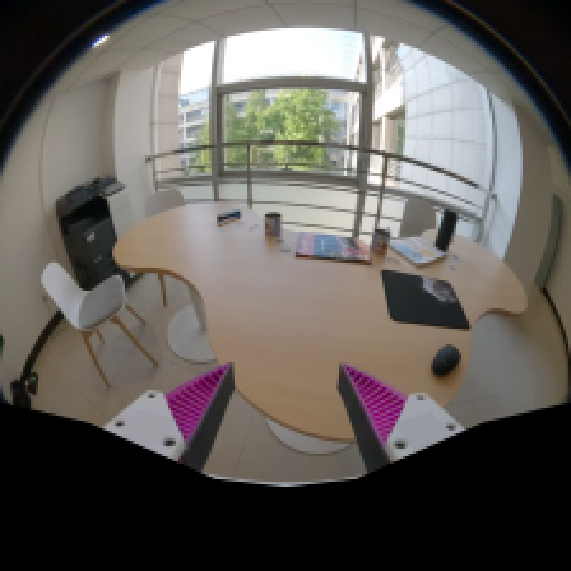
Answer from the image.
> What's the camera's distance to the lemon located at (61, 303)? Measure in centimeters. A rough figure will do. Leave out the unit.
not in view
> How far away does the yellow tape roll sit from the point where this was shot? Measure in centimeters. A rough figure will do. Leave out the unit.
yellow tape roll not visible
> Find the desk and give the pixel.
(256, 294)
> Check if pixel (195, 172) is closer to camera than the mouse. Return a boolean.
false
